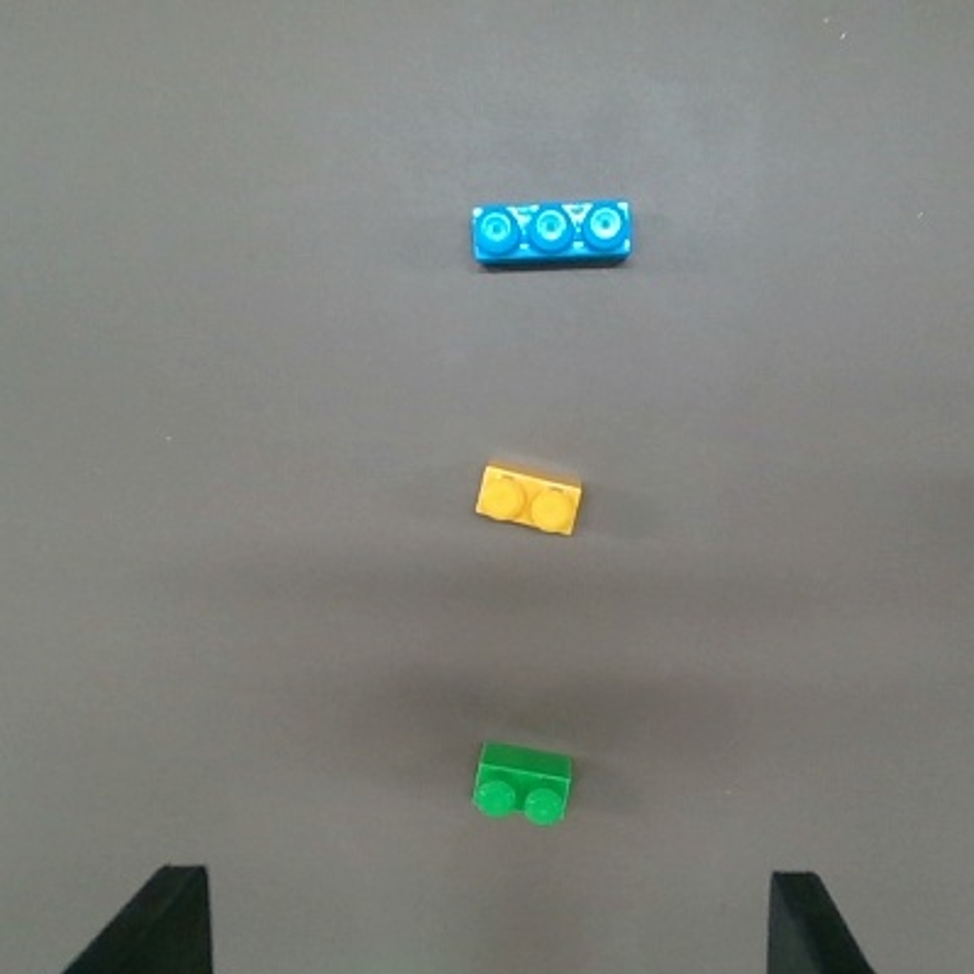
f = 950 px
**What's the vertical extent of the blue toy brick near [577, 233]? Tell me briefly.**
Its top is 4.6 centimetres up.

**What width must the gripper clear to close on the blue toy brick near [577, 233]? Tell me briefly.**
Around 3.6 centimetres across.

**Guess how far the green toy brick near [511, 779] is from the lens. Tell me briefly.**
Close to 63.1 centimetres.

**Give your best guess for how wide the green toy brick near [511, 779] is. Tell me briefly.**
Maybe 4.2 centimetres.

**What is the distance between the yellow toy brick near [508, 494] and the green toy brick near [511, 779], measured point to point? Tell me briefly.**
Looks like 19.2 centimetres.

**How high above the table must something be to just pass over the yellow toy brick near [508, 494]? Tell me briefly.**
Its top is 4.2 centimetres up.

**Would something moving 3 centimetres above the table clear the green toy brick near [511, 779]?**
No.

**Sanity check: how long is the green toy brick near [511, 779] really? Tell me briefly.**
6.2 centimetres, roughly.

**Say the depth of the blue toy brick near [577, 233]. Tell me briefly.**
The camera is 55.9 centimetres from the blue toy brick near [577, 233].

